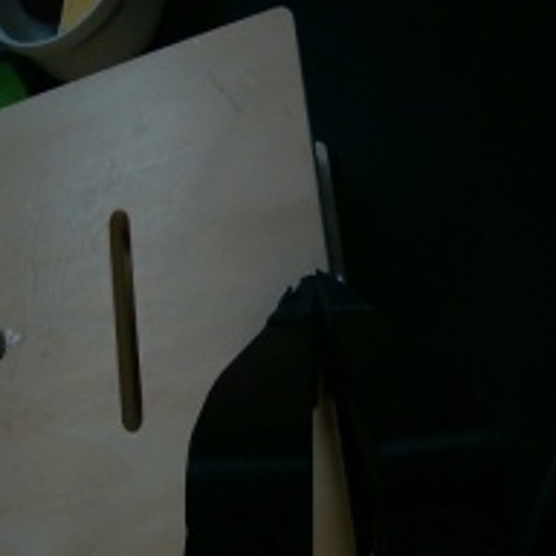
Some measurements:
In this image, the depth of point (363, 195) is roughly 236 millimeters.
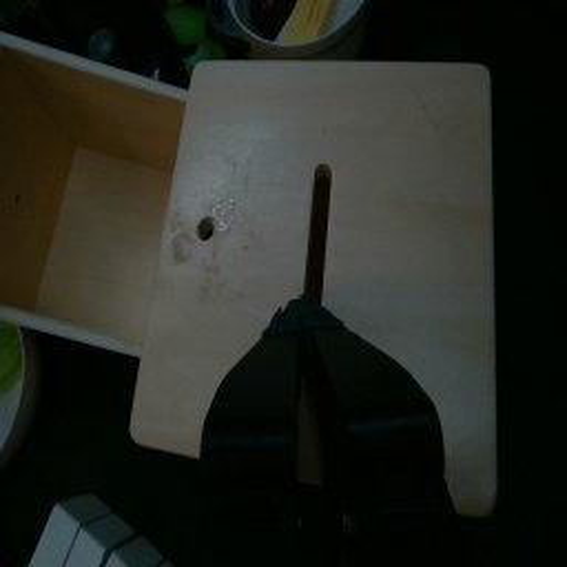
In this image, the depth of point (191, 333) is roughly 147 millimeters.
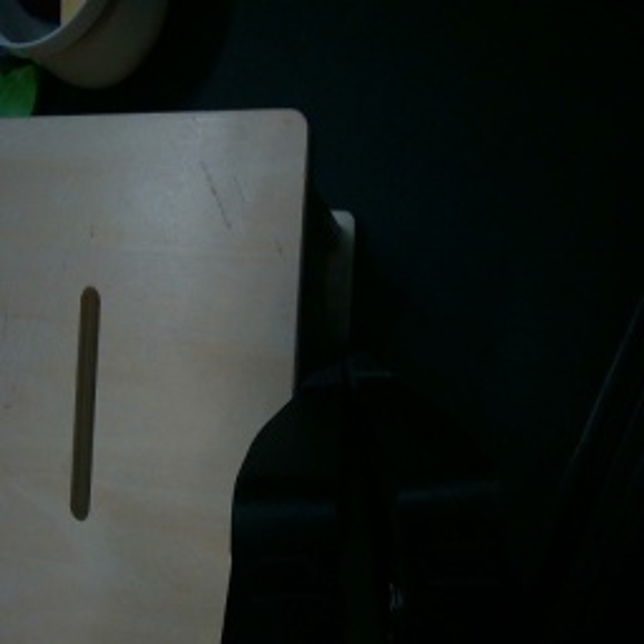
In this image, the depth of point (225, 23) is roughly 228 millimeters.
